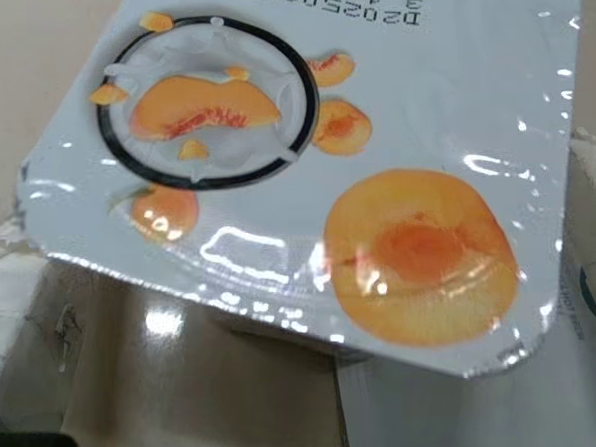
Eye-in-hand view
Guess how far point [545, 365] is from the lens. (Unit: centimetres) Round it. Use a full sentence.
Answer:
From where the picture was taken, point [545, 365] is about 12 centimetres away.
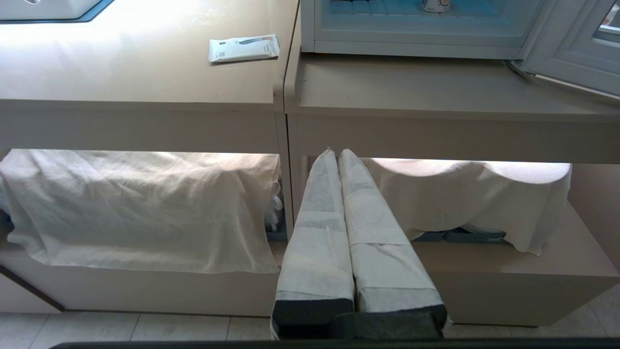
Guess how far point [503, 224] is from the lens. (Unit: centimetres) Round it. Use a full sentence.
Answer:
From where the picture was taken, point [503, 224] is about 78 centimetres away.
